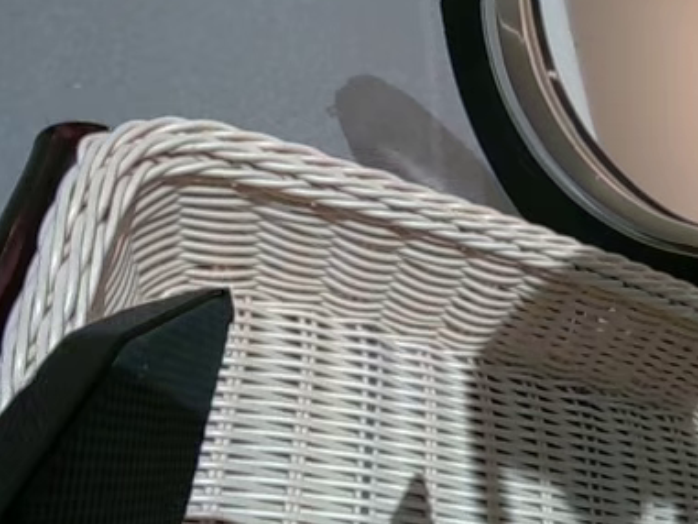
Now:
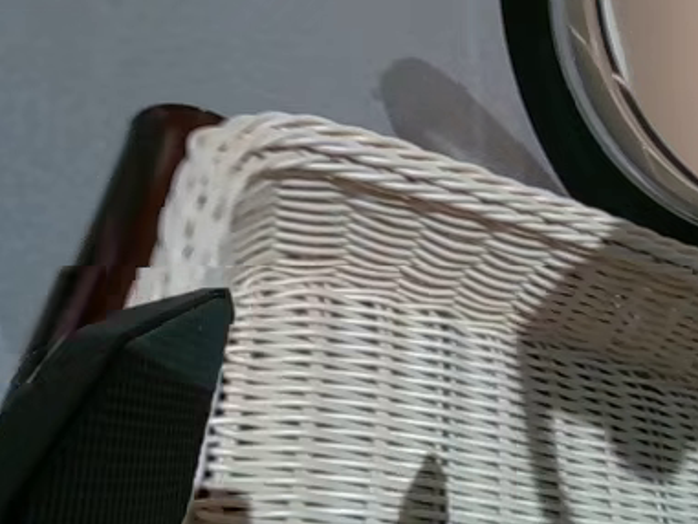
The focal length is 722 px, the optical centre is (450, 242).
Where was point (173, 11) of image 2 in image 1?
[123, 29]
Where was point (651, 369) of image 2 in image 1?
[589, 384]
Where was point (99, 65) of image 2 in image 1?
[45, 82]
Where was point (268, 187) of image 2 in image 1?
[168, 194]
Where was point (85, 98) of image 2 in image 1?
[28, 115]
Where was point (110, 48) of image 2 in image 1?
[57, 66]
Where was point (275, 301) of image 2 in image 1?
hidden
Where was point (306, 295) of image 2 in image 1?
hidden
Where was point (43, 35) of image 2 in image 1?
out of view
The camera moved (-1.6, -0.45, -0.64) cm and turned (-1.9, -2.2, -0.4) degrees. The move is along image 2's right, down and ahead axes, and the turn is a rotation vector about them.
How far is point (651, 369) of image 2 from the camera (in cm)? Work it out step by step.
In image 1: (589, 384)
Lens distortion: small
Without the rotation = (589, 384) rotated by (1.9, 2.2, 0.4) degrees = (616, 361)
Disparity in x = 616 - 651 = -35 px
Pixels from centre = 616 - 450 = 166 px
Depth = (focal length * move right - pixels from centre * move ahead) / disparity = (722 * (-1.6) - 166 * (-0.64)) / (-35) = (-1155.2 - (-106.24)) / (-35) = -1048.96 / (-35) = 30.0 cm
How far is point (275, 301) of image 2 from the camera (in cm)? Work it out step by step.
In image 1: hidden, so can't triangulate
Depth ≈ 22.9 cm
